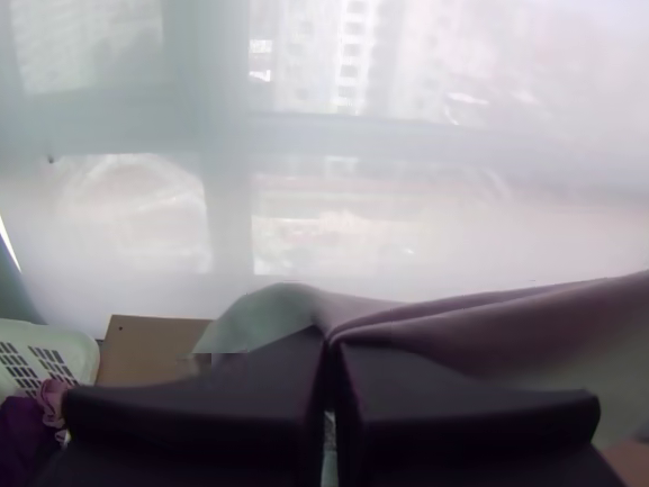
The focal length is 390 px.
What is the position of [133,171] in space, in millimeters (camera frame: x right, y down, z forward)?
(-335, -124, 613)

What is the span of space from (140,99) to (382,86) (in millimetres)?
385

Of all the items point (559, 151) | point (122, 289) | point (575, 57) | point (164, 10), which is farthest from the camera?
point (122, 289)

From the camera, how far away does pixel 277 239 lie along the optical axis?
738mm

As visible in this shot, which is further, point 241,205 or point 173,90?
point 241,205

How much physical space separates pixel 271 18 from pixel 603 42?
0.582 meters

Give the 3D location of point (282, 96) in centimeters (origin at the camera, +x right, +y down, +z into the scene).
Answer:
(-6.4, -22.5, 56.2)

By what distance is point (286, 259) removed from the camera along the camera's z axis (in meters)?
0.771

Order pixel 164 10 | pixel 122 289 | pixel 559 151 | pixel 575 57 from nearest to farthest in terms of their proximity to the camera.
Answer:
pixel 164 10 < pixel 575 57 < pixel 559 151 < pixel 122 289

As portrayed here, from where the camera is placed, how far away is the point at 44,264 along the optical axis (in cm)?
72.7

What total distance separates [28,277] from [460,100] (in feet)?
3.344

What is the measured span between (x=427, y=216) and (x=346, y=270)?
0.661 feet

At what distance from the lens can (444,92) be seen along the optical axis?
1.875ft

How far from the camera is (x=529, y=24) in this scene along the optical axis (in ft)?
1.606

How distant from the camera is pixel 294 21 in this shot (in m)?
0.488

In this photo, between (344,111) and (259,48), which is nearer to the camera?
(259,48)

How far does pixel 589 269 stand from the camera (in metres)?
0.879

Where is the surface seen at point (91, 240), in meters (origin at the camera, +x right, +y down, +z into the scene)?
(-0.477, -0.004, 0.694)

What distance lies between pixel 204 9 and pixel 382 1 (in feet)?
0.842

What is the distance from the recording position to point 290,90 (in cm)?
55.7

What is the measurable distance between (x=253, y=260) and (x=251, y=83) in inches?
13.96

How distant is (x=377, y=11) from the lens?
484mm

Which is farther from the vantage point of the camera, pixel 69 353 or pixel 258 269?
pixel 258 269
